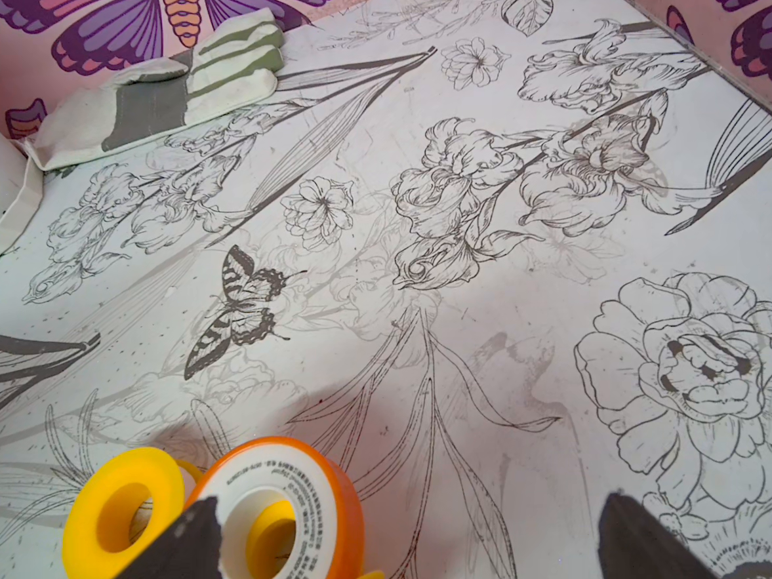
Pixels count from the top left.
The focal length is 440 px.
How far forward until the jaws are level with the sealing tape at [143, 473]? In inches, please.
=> The forward offset of the sealing tape at [143, 473] from the gripper's fingertips along the gripper's pointing direction is 3.5 inches.
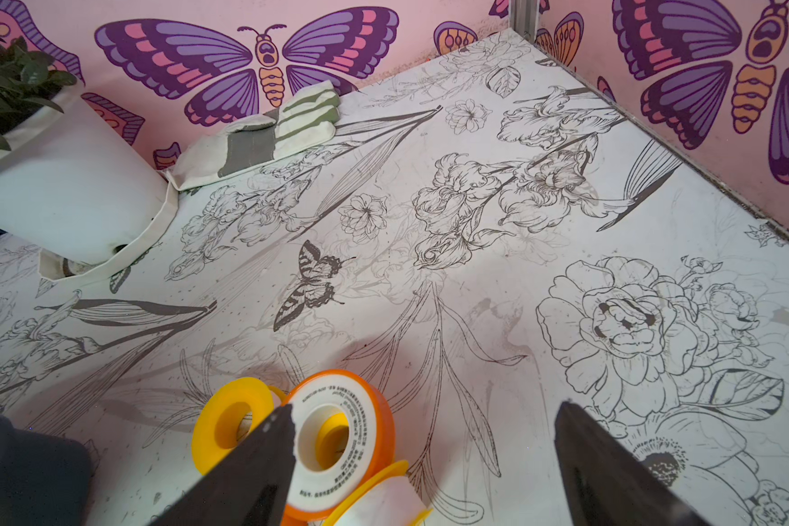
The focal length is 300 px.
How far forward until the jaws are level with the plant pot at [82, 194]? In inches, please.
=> The forward offset of the plant pot at [82, 194] from the gripper's fingertips along the gripper's pointing direction is 9.4 inches.
